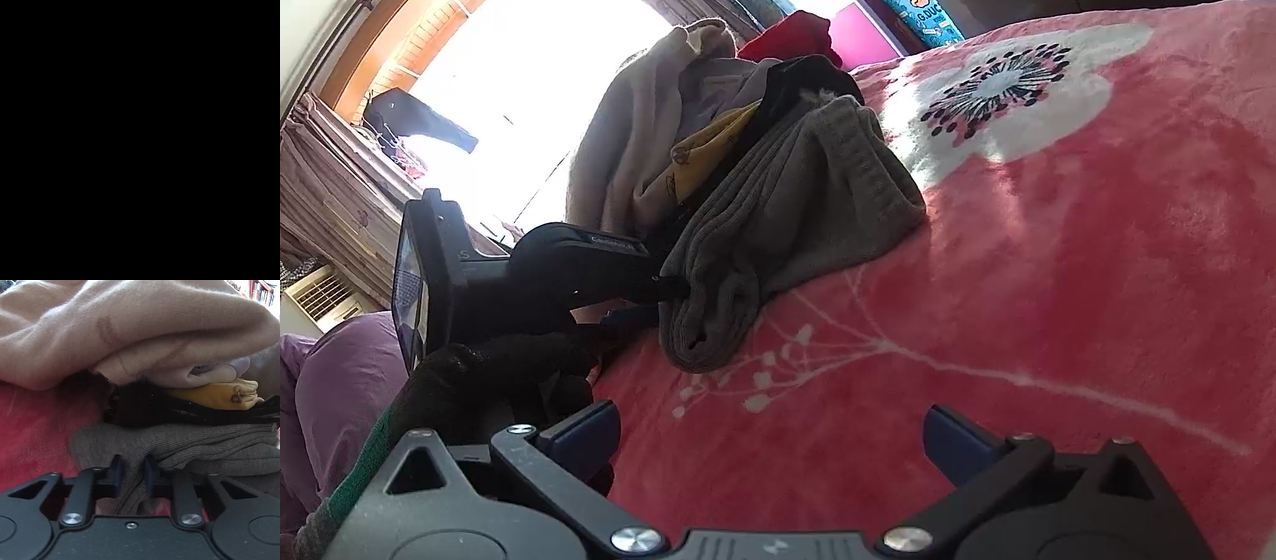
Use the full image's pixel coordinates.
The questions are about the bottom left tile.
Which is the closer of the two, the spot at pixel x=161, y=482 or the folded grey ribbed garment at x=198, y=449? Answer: the spot at pixel x=161, y=482
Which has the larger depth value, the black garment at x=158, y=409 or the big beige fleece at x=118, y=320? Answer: the black garment
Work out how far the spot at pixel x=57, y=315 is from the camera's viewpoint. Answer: about 16.7 centimetres
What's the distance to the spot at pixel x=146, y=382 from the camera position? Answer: about 17.9 centimetres
